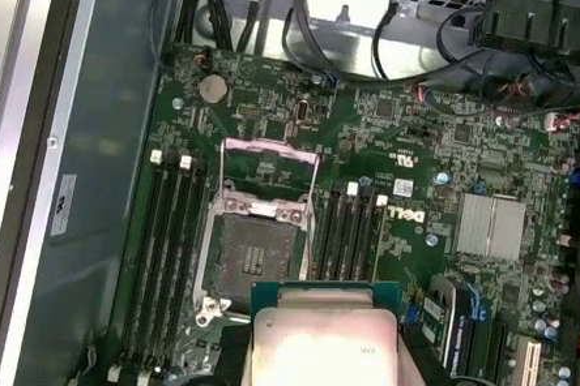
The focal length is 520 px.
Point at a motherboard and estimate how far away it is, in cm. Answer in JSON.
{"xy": [285, 174], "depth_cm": 36.8}
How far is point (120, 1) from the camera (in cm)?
26.5
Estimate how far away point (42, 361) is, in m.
0.265
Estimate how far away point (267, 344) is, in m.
0.152
